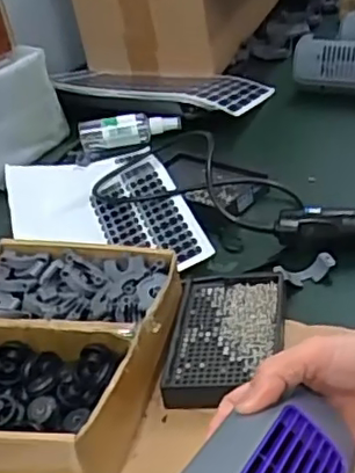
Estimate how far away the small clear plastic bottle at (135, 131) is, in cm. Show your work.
Edges: (79, 138), (181, 120)
Real size: about 14.0 cm
Size in pixels = sqrt((181 - 79)^2 + (138 - 120)^2) = 104 px
Focal length: about 670 px
Depth = focal length * real size / size in pixels = 670 * 14.0 / 104 = 90.2 cm
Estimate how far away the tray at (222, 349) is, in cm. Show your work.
Edges: (216, 277), (216, 407)
Real size: about 11.1 cm
Size in pixels = 407 - 277 = 130 px
Depth = focal length * real size / size in pixels = 670 * 11.1 / 130 = 57.2 cm
